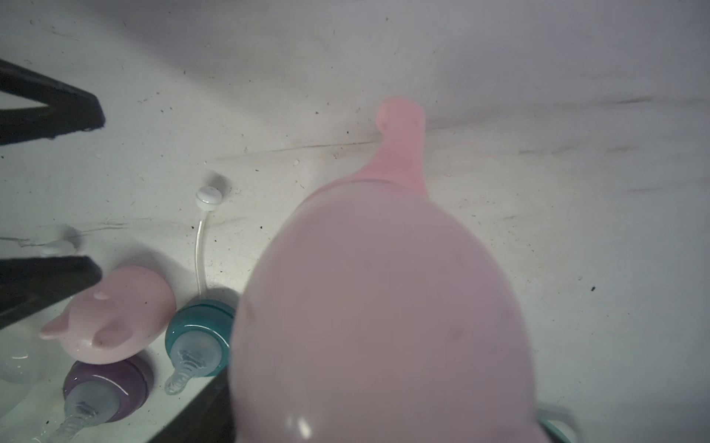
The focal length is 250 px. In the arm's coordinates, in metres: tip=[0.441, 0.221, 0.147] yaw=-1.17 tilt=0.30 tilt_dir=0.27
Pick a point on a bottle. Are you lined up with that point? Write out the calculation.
Bottle: at (198, 333)
Spot straight below the gripper: (346, 251)
Error right in the picture: about -0.122 m
Error up in the picture: about -0.058 m
Picture right, in the arm's axes = (cos(yaw), sin(yaw)) = (cos(-1.17), sin(-1.17)) = (0.390, -0.921)
Picture up, in the arm's axes = (-sin(yaw), cos(yaw)) = (0.921, 0.390)
Move = error right * picture right + error up * picture up = -0.122 * (0.390, -0.921) + (-0.058) * (0.921, 0.390) = (-0.101, 0.090) m
Goal = tip + move = (0.441, 0.221) + (-0.101, 0.090) = (0.340, 0.311) m
Distance to move = sqrt((-0.101)^2 + 0.090^2) = 0.135 m
Lined up (within 0.02 m)? 0.135 >= 0.02, so no
